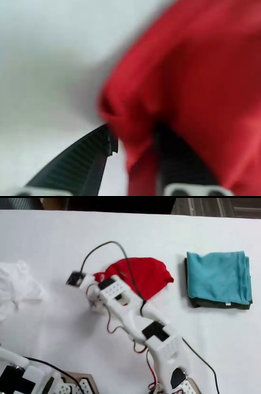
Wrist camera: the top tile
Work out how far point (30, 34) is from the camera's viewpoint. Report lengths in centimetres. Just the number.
11.0

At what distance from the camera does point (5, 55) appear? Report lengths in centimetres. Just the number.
11.2

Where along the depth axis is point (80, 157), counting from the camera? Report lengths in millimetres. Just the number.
100

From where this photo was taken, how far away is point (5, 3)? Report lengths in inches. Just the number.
4.1

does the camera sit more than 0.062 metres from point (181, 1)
Yes.

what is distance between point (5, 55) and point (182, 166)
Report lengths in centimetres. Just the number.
10.4

